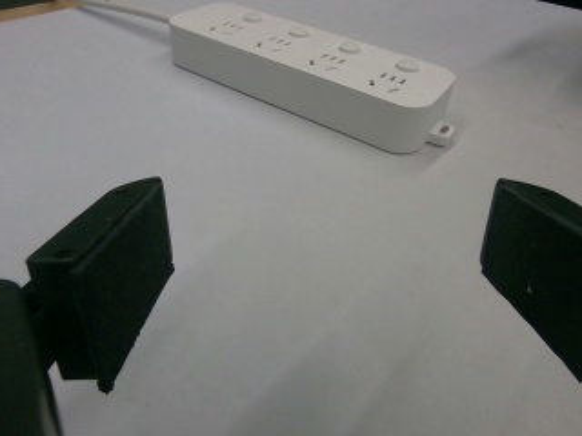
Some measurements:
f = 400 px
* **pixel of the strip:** (313,69)
